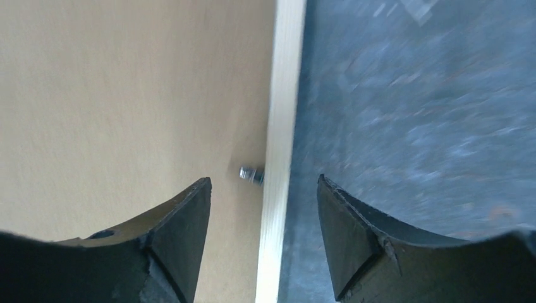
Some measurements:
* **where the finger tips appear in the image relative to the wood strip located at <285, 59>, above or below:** below
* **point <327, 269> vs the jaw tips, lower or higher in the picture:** lower
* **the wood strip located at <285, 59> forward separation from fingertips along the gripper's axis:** 5.8 cm
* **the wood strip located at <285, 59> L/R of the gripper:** right
